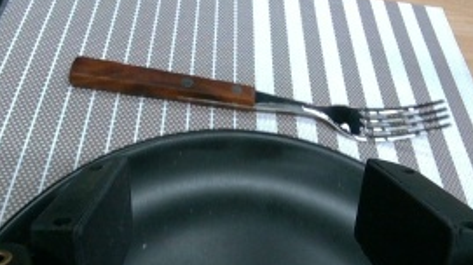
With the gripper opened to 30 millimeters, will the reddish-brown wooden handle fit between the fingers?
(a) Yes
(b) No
(a) Yes
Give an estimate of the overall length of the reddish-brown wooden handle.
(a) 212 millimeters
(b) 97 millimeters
(b) 97 millimeters
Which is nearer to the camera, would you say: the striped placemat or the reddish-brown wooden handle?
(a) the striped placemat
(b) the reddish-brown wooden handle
(b) the reddish-brown wooden handle
